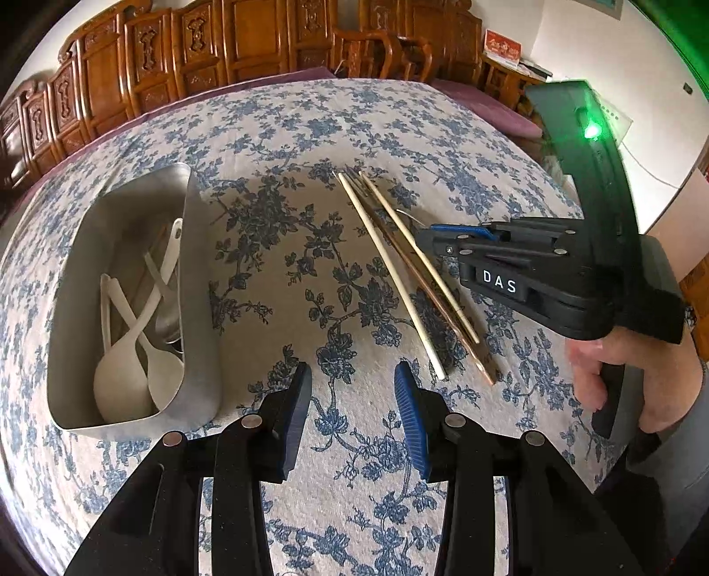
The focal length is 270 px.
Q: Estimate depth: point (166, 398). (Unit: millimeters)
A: Estimated at 127 mm.
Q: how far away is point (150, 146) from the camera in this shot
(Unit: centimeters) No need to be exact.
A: Roughly 30 cm.
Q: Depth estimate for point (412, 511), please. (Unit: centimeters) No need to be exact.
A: Roughly 12 cm.
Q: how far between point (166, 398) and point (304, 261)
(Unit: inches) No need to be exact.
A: That's roughly 5 in.
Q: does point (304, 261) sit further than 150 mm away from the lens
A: Yes
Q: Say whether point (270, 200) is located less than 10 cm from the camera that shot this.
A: No
